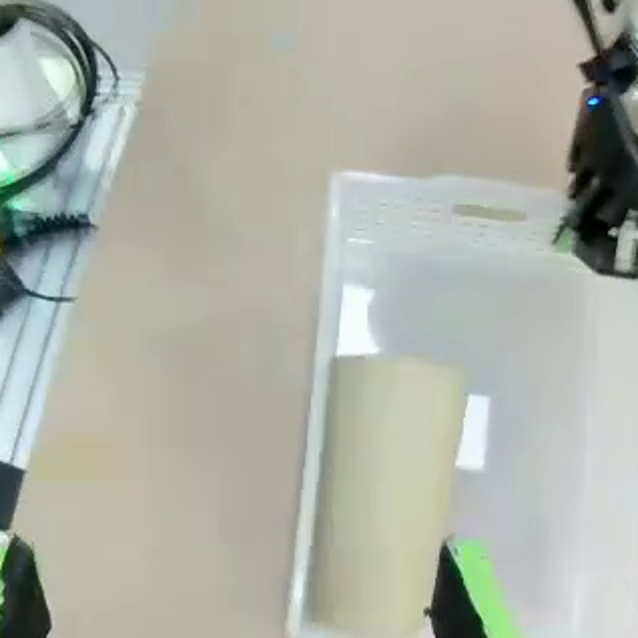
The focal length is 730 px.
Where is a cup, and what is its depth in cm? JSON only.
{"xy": [384, 490], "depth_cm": 38.9}
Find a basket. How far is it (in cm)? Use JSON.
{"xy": [440, 203], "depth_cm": 44.7}
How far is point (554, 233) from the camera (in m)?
0.453
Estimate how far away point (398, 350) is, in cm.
52.5
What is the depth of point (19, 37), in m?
0.673
